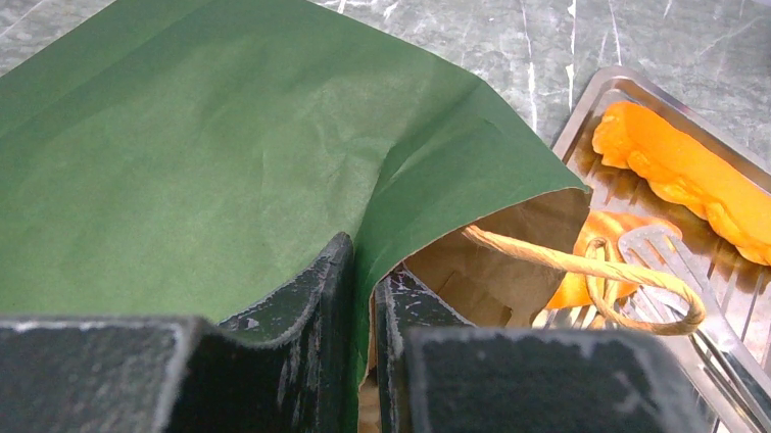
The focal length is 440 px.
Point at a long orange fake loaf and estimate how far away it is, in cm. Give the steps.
Pixel: (692, 180)
Edge pixels: (699, 216), (731, 167)
Apparent span = √((731 − 699)² + (216 − 167)²) = 59 px
Real span ≈ 4.8 cm
Depth = focal length × real span ÷ apparent span = 440 × 4.8 ÷ 59 = 35.8 cm
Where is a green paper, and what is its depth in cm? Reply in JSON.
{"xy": [227, 127], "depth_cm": 26.3}
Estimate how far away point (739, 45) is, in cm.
46.5
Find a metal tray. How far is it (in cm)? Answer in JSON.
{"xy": [768, 310], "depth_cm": 37.2}
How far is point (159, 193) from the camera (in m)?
0.249
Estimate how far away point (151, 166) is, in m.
0.254
